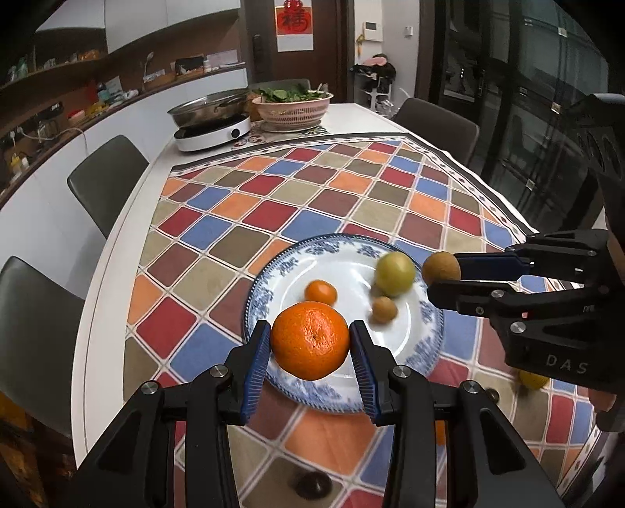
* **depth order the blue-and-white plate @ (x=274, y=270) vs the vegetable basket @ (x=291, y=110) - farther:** vegetable basket
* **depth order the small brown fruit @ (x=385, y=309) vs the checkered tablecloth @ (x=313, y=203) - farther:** checkered tablecloth
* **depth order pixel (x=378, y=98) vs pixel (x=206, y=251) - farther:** pixel (x=378, y=98)
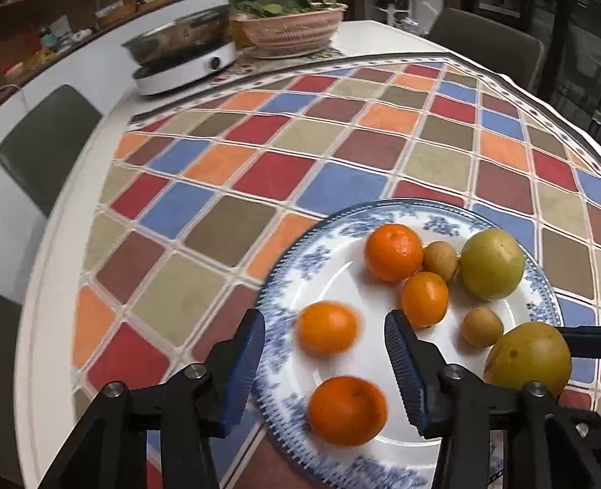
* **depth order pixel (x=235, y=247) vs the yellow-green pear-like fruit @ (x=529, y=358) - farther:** pixel (x=235, y=247)
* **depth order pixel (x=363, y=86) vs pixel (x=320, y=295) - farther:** pixel (x=363, y=86)
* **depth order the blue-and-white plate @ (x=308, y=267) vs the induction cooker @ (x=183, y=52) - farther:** induction cooker
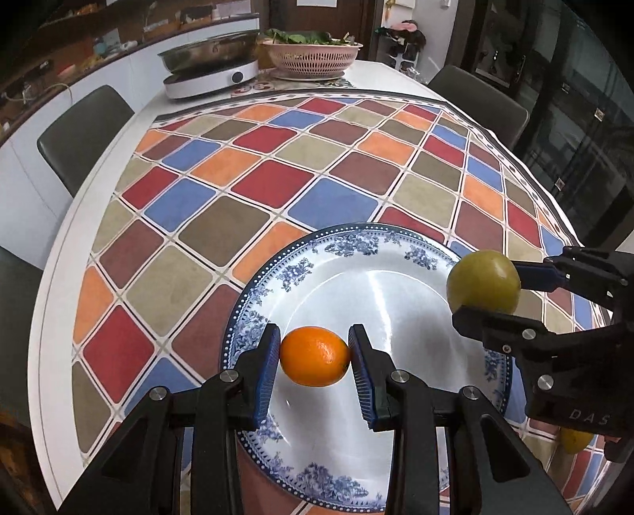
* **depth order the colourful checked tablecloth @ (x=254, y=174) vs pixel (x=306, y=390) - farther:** colourful checked tablecloth @ (x=254, y=174)
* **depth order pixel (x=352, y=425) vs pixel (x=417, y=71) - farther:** pixel (x=417, y=71)
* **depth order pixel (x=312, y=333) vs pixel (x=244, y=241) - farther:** pixel (x=244, y=241)
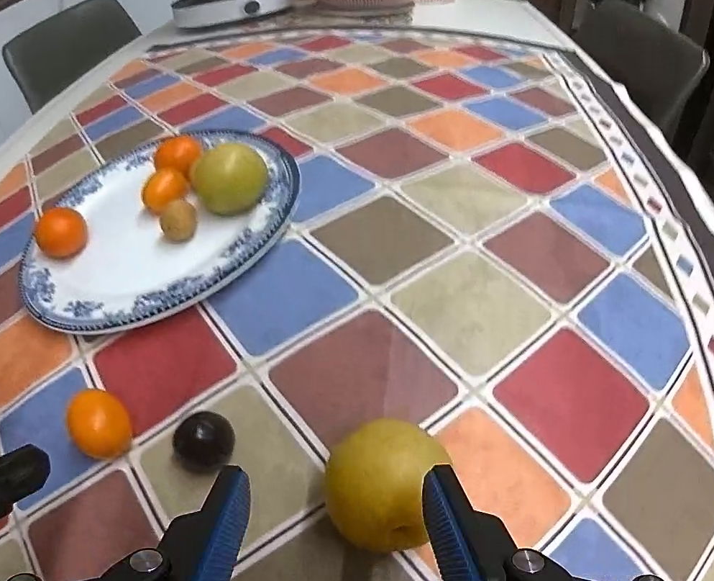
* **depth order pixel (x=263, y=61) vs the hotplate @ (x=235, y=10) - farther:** hotplate @ (x=235, y=10)
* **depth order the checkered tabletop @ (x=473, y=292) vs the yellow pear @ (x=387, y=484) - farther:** checkered tabletop
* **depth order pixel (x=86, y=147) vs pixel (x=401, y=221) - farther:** pixel (x=86, y=147)
